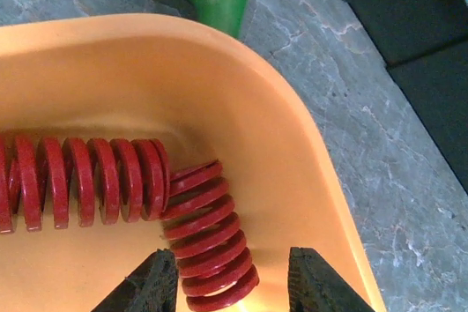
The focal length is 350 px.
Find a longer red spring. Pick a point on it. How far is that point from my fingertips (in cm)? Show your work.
Where the fingertips would meet: pixel (237, 282), depth: about 9.5 cm
Longer red spring: pixel (217, 270), depth: about 12.2 cm
Forward = object depth - fingertip depth = 12.2 - 9.5 = 2.7 cm
Right of the fingertips: about -0.7 cm
Down from the fingertips: about 0.5 cm
Straight-line distance = sqrt(forward^2 + right^2 + down^2) = sqrt(2.7^2 + (-0.7)^2 + 0.5^2) = 2.8 cm
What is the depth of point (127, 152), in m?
0.111
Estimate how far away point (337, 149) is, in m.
0.207
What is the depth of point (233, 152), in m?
0.141
